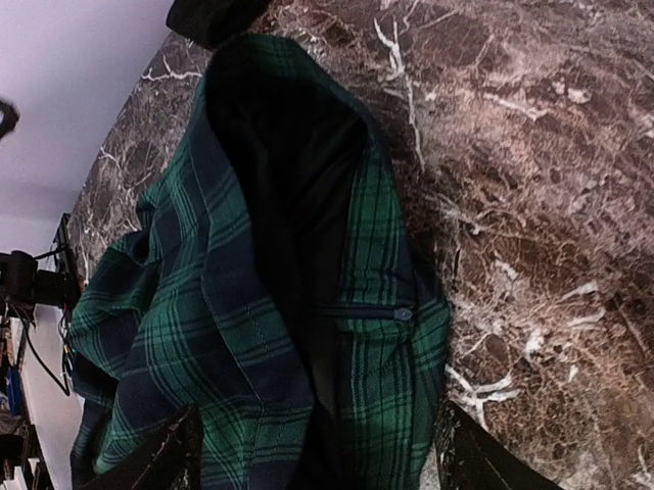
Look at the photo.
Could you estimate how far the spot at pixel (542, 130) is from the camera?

Approx. 0.187 m.

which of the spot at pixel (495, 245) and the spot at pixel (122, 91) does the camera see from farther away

The spot at pixel (122, 91).

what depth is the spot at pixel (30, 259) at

Approx. 0.450 m.

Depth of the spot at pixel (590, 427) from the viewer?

Approx. 0.138 m.

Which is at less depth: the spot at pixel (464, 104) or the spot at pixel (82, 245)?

The spot at pixel (464, 104).

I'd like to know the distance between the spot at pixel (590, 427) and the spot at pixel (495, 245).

Approx. 0.127 m.

